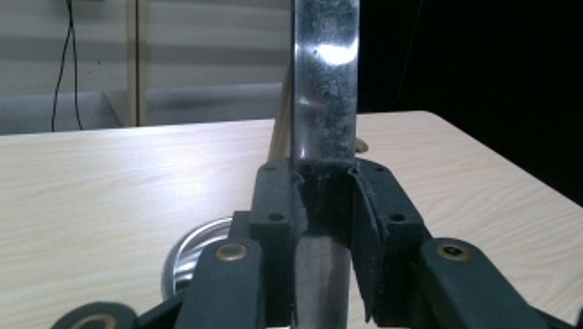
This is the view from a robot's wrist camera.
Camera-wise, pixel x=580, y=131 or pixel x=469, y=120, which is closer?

pixel x=580, y=131

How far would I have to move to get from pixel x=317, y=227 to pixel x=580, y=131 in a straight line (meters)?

about 1.303 m

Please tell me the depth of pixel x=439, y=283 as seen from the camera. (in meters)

about 0.063 m

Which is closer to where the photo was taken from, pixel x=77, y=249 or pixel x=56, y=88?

pixel x=77, y=249

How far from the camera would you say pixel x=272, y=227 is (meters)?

about 0.075 m

